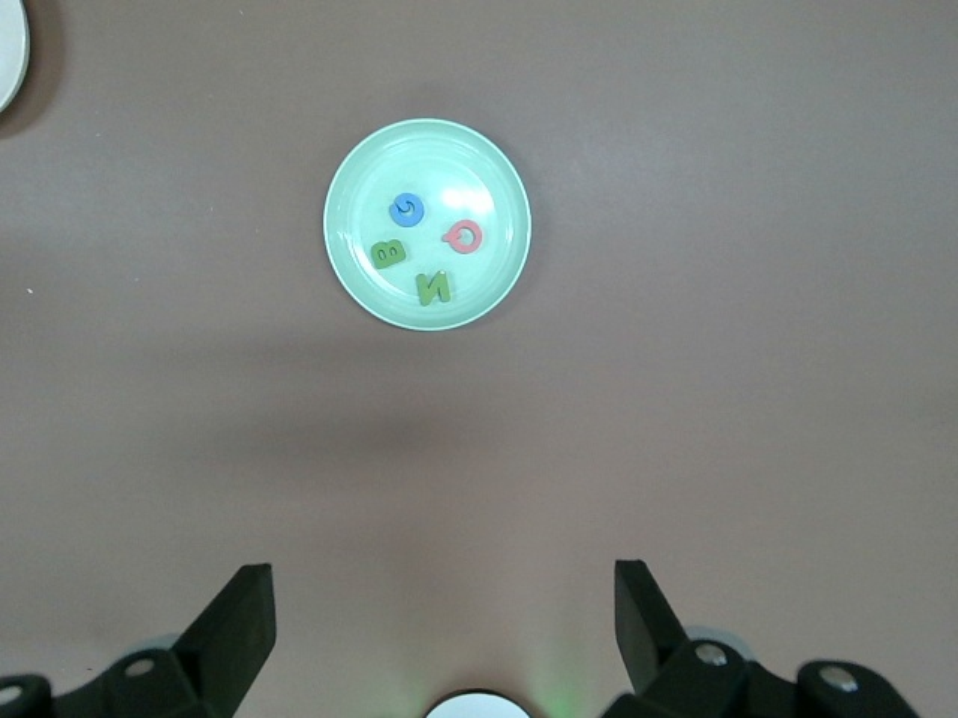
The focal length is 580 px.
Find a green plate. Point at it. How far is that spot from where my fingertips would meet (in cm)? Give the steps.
Where the fingertips would meet: at (444, 572), depth ≈ 16.4 cm
Green plate: at (503, 189), depth ≈ 55.8 cm
Ahead = object depth - fingertip depth = 55.8 - 16.4 = 39.4 cm
Right of the fingertips ≈ 3.1 cm
Down from the fingertips ≈ -22.6 cm
Straight-line distance = sqrt(ahead^2 + right^2 + down^2) = sqrt(39.4^2 + 3.1^2 + (-22.6)^2) = 45.5 cm
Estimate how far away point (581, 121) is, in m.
0.554
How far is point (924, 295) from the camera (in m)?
0.584
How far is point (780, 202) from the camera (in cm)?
56.7
